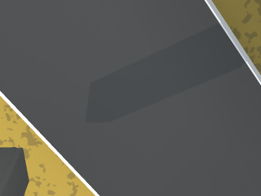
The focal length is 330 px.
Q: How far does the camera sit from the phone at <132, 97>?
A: Approximately 4.3 in
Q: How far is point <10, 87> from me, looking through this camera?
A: Approximately 4.2 in
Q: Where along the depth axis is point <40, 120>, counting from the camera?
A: Approximately 4.4 in
